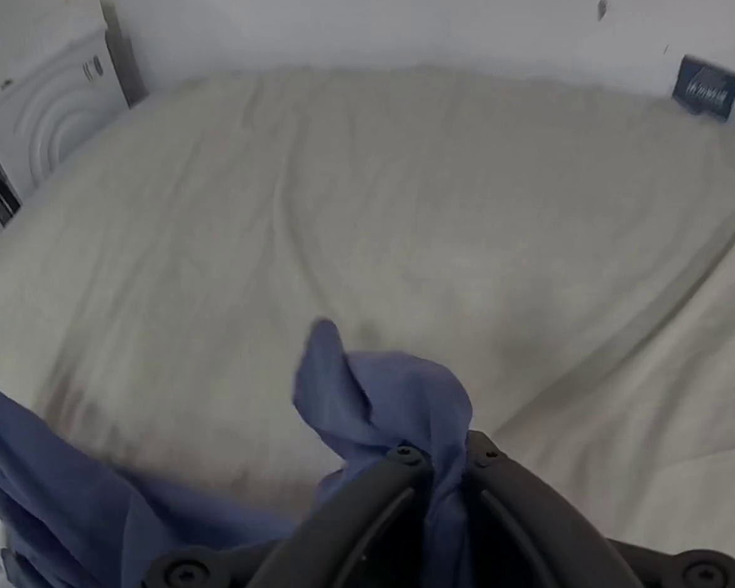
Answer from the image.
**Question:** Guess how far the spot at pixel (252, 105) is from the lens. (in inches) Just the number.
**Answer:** 26.3

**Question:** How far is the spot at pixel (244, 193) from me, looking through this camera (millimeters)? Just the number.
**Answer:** 442

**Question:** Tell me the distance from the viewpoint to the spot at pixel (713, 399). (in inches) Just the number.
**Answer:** 6.9

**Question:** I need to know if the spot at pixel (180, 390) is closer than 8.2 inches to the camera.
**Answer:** nope

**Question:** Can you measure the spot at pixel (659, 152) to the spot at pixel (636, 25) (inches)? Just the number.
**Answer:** 16.6

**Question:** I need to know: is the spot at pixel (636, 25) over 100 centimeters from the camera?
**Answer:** nope

